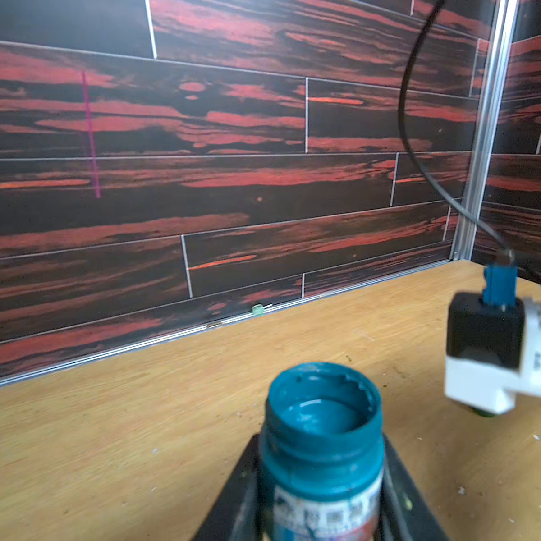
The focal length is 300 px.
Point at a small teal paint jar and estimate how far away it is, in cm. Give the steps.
Position in the image: (300, 446)
Edges: (259, 451), (384, 451)
Size in pixels = 384 - 259 = 125 px
Physical size ≈ 2.9 cm
Depth = focal length × physical size / size in pixels = 300 × 2.9 / 125 = 7.0 cm
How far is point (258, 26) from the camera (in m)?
0.431
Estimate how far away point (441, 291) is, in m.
0.651
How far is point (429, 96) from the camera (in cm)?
64.5
